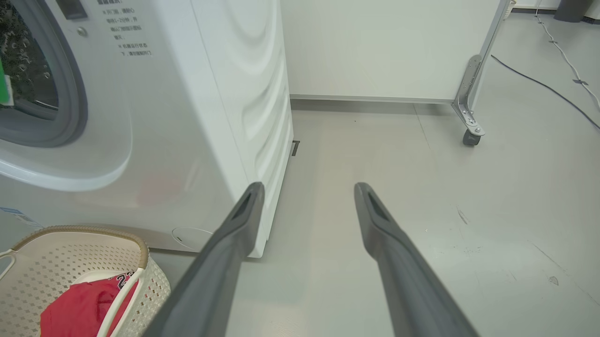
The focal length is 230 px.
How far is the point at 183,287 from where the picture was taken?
6.2cm

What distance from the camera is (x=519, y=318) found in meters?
0.395

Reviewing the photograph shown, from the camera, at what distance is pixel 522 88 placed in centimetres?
103.8

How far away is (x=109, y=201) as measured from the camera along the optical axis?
39.1cm

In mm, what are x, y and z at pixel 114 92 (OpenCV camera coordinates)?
(-210, -106, 260)

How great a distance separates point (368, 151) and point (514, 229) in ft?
1.425

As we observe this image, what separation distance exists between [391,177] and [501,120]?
22.68 inches

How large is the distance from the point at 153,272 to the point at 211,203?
0.175 metres

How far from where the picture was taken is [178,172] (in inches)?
12.45

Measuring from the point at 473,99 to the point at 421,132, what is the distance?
0.700ft

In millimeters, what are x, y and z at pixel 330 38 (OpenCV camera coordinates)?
(110, -471, 734)

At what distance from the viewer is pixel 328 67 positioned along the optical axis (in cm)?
79.6

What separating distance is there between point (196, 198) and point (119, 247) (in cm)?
23.2

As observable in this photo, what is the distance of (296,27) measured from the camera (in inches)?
28.64

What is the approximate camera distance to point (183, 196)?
1.163ft

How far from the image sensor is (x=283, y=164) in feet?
2.261

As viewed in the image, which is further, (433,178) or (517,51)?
(517,51)

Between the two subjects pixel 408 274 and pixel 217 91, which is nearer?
pixel 408 274

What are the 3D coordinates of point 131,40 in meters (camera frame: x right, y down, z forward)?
(-0.145, -0.127, 0.198)

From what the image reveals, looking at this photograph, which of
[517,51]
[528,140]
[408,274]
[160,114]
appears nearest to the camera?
[408,274]

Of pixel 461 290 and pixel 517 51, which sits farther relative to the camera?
pixel 517 51

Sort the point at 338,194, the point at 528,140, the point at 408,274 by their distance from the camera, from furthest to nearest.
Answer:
the point at 528,140, the point at 338,194, the point at 408,274

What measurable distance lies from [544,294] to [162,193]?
28.73 inches
